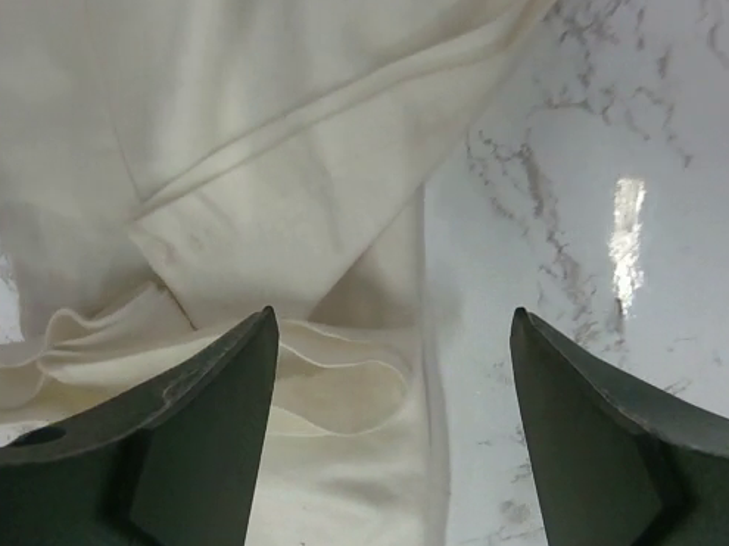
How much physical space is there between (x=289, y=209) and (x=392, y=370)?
0.068 m

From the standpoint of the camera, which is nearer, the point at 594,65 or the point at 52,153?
the point at 594,65

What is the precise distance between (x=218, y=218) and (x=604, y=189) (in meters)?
0.141

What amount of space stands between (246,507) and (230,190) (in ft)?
0.392

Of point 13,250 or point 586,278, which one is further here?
point 13,250

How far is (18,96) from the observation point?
0.218 m

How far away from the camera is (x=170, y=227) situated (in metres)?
0.218

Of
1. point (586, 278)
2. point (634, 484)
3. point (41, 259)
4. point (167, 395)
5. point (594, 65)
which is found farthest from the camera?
point (41, 259)

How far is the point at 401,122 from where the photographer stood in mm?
191

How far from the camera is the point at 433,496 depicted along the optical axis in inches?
10.67

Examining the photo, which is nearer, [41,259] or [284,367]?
[284,367]

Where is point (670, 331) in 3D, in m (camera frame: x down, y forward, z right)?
(0.022, 0.211, 0.116)

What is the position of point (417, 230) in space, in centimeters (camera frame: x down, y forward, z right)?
(-1.7, 22.6, 2.1)

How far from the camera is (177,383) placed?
10.1 cm

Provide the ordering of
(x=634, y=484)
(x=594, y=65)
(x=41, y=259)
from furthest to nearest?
1. (x=41, y=259)
2. (x=594, y=65)
3. (x=634, y=484)

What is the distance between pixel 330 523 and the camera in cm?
25.9

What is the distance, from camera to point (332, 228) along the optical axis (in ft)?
0.692

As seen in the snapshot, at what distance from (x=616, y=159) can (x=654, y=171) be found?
0.014 meters

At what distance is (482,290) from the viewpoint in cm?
22.8

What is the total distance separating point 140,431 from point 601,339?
0.611 ft

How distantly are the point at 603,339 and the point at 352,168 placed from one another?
11.7cm

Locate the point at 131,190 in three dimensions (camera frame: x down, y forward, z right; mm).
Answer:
(-31, 219, -87)

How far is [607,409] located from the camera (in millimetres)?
84
